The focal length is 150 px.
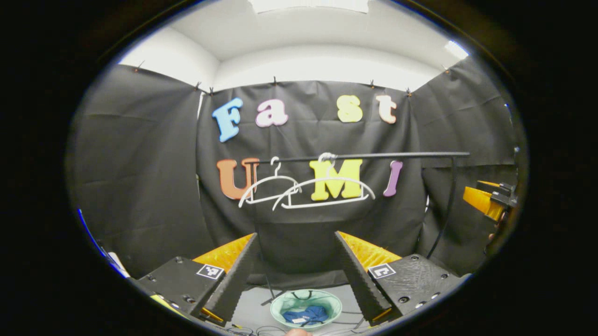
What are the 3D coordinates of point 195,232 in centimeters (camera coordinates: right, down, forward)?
(-69.0, 45.5, 73.7)

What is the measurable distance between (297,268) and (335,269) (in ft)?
0.981

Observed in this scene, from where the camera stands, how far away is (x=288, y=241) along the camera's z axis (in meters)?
0.915

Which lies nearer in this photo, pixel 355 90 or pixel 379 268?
pixel 379 268

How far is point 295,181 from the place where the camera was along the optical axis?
882 millimetres

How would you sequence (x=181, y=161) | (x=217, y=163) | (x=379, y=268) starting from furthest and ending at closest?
1. (x=217, y=163)
2. (x=181, y=161)
3. (x=379, y=268)

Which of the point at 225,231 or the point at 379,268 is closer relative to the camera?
the point at 379,268

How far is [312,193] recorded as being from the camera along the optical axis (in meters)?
0.927

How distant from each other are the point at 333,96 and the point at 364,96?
0.766ft

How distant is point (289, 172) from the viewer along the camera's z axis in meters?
0.944

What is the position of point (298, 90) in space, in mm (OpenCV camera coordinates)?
(-2, -661, 926)

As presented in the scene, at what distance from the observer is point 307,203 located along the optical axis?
3.037 feet

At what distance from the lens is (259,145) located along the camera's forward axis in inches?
37.49

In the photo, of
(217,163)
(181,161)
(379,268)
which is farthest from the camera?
(217,163)

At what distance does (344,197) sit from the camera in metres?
0.933

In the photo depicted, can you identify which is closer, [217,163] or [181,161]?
[181,161]

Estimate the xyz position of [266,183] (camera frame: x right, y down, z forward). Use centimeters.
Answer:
(-20.6, 8.6, 94.1)

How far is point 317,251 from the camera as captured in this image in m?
0.908

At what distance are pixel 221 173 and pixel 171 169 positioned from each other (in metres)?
0.351

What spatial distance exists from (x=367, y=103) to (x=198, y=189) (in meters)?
1.407

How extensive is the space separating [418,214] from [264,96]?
1.521 m

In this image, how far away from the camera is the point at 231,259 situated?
3.40 inches

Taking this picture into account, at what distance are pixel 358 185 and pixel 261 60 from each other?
198.3cm
